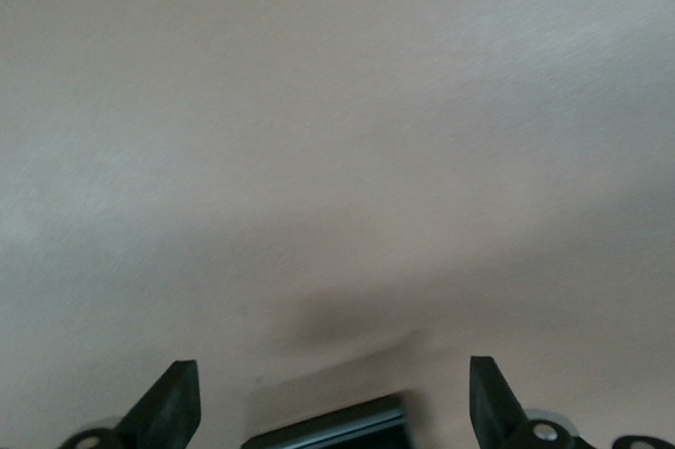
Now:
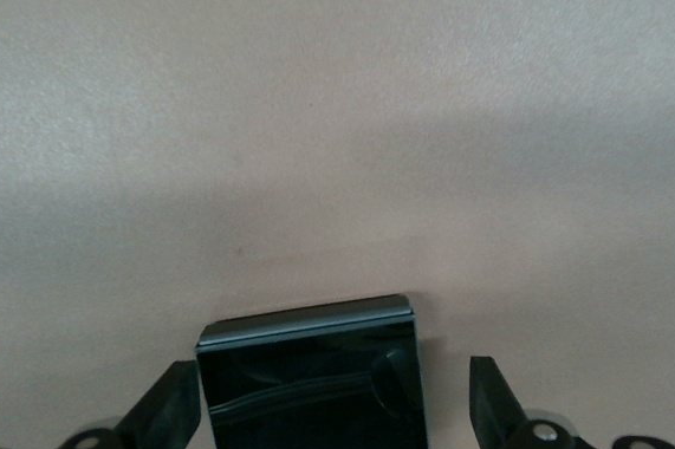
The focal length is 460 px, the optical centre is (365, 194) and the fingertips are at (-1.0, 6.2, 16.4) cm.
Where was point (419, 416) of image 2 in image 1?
out of view
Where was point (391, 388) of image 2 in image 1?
out of view
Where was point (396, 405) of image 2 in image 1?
out of view
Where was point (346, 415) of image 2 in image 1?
out of view
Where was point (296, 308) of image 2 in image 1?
[312, 418]
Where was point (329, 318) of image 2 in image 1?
[339, 427]
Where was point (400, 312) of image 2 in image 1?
[394, 415]
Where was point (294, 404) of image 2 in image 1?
out of view
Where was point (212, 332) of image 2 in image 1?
out of view
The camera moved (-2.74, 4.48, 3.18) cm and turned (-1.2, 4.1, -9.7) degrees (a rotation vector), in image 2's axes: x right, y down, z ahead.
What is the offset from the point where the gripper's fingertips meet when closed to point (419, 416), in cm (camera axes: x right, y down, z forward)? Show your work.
Same point in image 1: out of view, so can't triangulate
Depth by eye ≈ 15.5 cm
Right of the camera = (x − centre x) × depth ÷ focal length = (419 − 365) × 15.5 ÷ 460 = 1.8 cm
Down from the camera = (y − centre y) × depth ÷ focal length = (416 − 194) × 15.5 ÷ 460 = 7.5 cm
From the fingertips = (right, down, depth) − fingertips = (1.8, 7.5, 15.5) − (-1.0, 6.2, 16.4) = (2.8, 1.3, -0.9) cm
Is that point where the fingertips would close? maybe
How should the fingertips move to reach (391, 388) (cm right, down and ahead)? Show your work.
Same point in image 1: out of view, so can't triangulate
Depth by eye ≈ 15.2 cm
Right of the camera = (x − centre x) × depth ÷ focal length = (391 − 365) × 15.2 ÷ 460 = 0.9 cm
Down from the camera = (y − centre y) × depth ÷ focal length = (388 − 194) × 15.2 ÷ 460 = 6.4 cm
From the fingertips = (right, down, depth) − fingertips = (0.9, 6.4, 15.2) − (-1.0, 6.2, 16.4) = (1.9, 0.2, -1.2) cm
Is that point where the fingertips would close? yes
